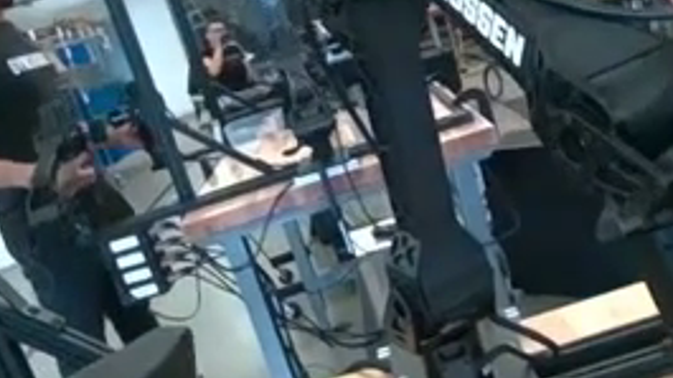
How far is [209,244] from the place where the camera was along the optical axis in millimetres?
1996

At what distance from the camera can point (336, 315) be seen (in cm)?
247.8

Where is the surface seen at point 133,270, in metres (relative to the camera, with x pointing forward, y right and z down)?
(2.022, -0.492, 0.199)

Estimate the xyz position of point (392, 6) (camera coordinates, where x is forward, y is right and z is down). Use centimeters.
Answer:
(57.7, 4.0, -12.7)

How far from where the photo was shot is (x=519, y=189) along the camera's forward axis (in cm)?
272.5

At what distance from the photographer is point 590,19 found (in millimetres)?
426

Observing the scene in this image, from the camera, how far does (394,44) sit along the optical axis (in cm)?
58.8

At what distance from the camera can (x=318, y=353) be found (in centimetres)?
231.9

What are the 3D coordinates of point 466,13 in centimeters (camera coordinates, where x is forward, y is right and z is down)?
(46.1, 7.3, -9.8)

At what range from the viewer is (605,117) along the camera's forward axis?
1.222 ft

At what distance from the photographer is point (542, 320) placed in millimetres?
826

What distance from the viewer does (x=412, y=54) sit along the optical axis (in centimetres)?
59.6
